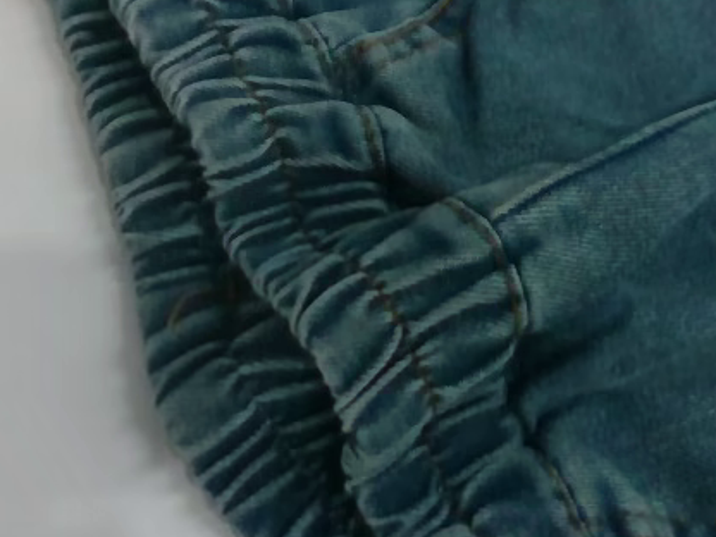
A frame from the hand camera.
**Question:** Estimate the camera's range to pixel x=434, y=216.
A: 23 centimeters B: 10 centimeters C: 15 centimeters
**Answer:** A: 23 centimeters

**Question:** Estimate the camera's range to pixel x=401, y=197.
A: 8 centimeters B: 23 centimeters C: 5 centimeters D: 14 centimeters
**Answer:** B: 23 centimeters

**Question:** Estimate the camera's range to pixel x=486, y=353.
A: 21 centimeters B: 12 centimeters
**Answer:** A: 21 centimeters

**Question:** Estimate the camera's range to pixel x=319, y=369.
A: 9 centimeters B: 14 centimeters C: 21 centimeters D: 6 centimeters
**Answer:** C: 21 centimeters

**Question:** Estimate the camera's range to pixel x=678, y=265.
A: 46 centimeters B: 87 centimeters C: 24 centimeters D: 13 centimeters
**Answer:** C: 24 centimeters

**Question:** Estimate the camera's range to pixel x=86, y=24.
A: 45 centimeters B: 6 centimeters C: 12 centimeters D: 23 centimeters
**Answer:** D: 23 centimeters

